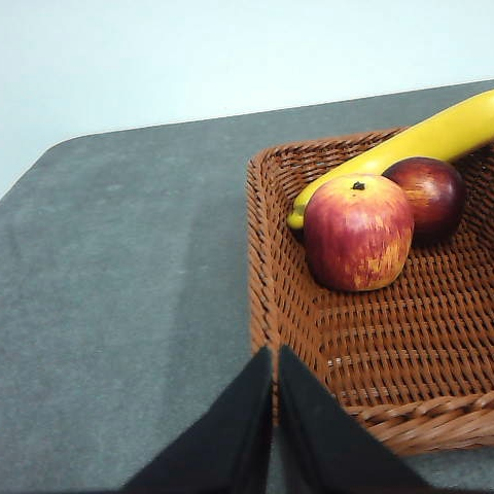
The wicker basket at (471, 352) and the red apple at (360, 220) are 9.4 cm apart.
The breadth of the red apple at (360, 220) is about 6.6 cm.
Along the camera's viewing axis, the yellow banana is 33.6 cm out.
